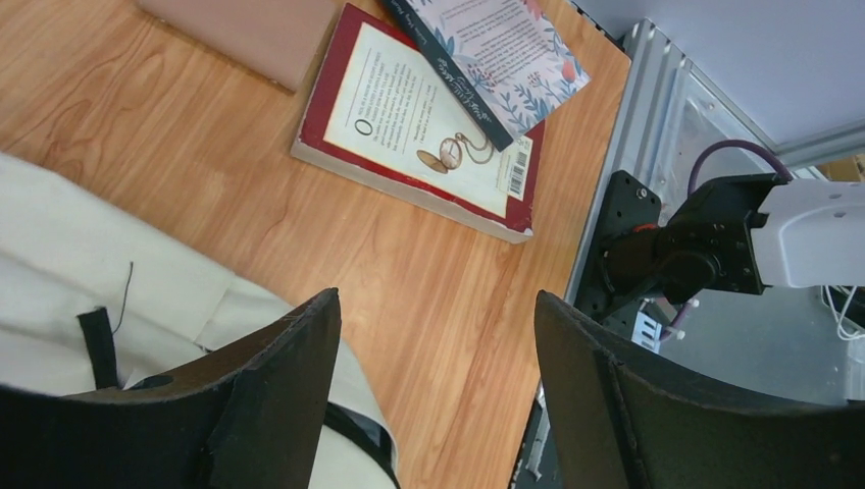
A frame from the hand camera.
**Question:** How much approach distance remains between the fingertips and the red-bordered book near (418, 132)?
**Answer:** 203 millimeters

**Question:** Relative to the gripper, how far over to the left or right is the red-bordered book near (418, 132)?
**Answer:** 16 millimeters left

